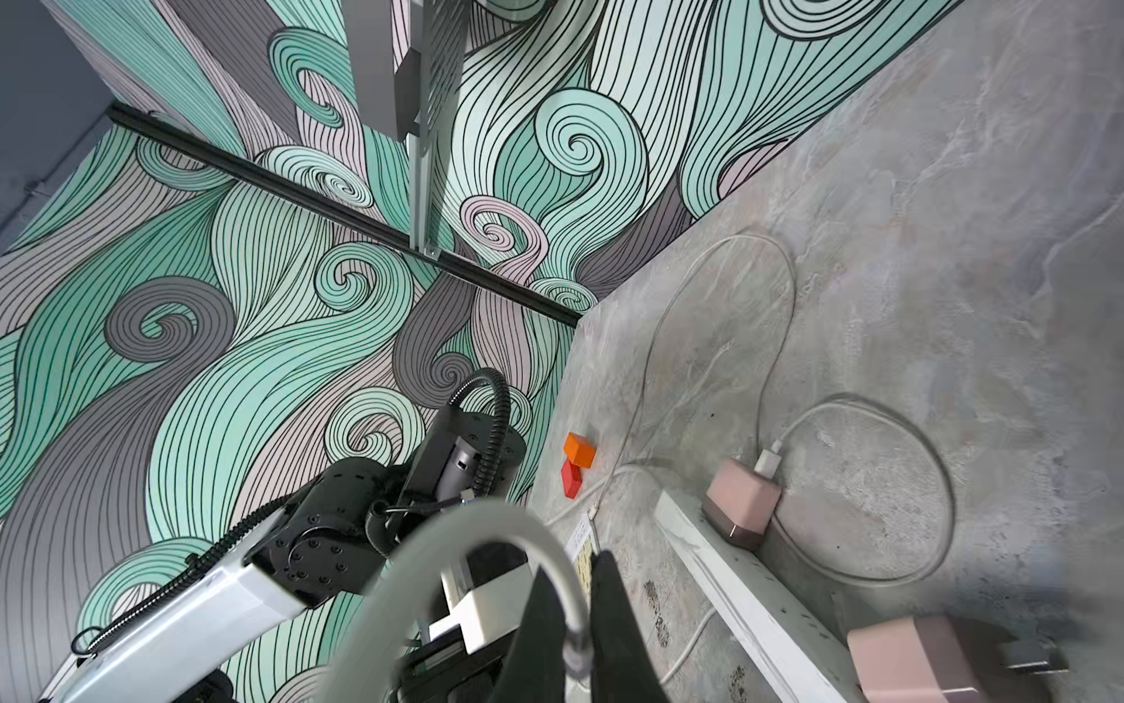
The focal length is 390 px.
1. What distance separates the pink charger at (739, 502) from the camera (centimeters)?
Around 26.7cm.
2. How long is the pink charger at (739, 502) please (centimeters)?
6.5cm.
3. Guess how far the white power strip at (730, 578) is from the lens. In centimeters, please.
The depth is 23.4cm.
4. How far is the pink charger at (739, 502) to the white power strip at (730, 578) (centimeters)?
Somewhere around 4.8cm.
